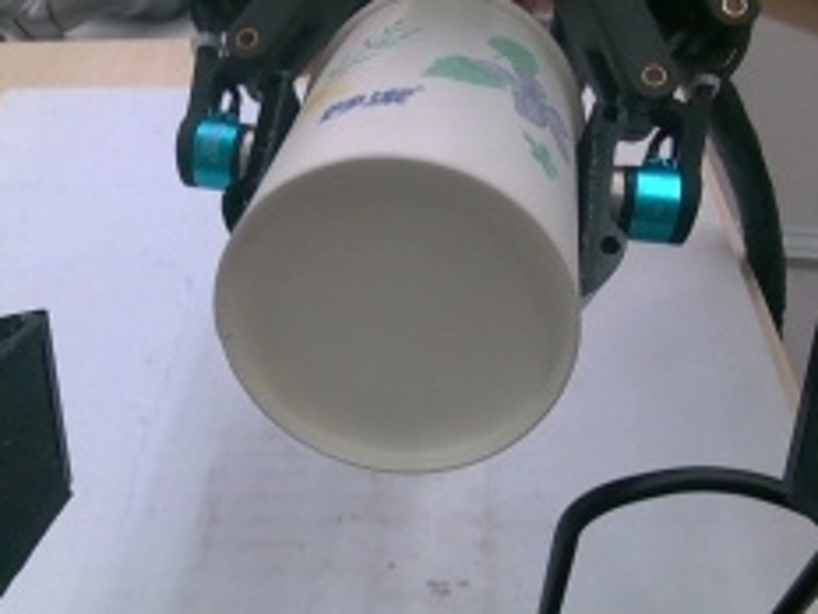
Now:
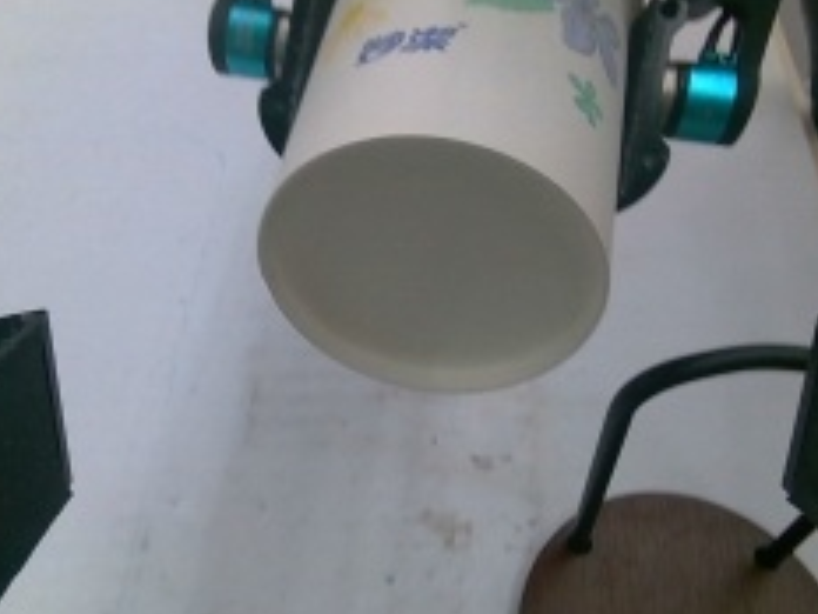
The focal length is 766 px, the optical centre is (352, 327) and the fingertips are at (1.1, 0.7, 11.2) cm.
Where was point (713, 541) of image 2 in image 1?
out of view
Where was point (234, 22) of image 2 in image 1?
[202, 136]
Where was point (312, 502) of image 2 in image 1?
out of view
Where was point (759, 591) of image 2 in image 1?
out of view
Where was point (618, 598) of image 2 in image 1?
out of view
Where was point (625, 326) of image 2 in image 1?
[576, 445]
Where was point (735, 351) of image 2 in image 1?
[683, 471]
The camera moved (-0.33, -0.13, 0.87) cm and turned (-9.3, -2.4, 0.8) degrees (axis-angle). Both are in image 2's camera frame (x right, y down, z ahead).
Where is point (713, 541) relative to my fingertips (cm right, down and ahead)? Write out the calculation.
Same point in image 1: out of view, so can't triangulate
Depth ≈ 26.8 cm
Right of the camera = (x - centre x) × depth / focal length = (713 - 352) × 26.8 / 766 = 12.6 cm
Down from the camera = (y - centre y) × depth / focal length = (541 - 327) × 26.8 / 766 = 7.5 cm
From the fingertips = (right, down, depth) - fingertips = (12.6, 7.5, 26.8) - (1.1, 0.7, 11.2) = (11.5, 6.8, 15.6) cm
Between the fingers? no
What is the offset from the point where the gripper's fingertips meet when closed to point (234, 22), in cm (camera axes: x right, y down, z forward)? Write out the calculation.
Same point in image 1: (202, 136)
Lens distortion: too large to triangulate
Depth ≈ 15.5 cm
Right of the camera = (x - centre x) × depth / focal length = (234 - 352) × 15.5 / 766 = -2.4 cm
Down from the camera = (y - centre y) × depth / focal length = (22 - 327) × 15.5 / 766 = -6.2 cm
From the fingertips = (right, down, depth) - fingertips = (-2.4, -6.2, 15.5) - (1.1, 0.7, 11.2) = (-3.5, -6.9, 4.3) cm
Between the fingers? no
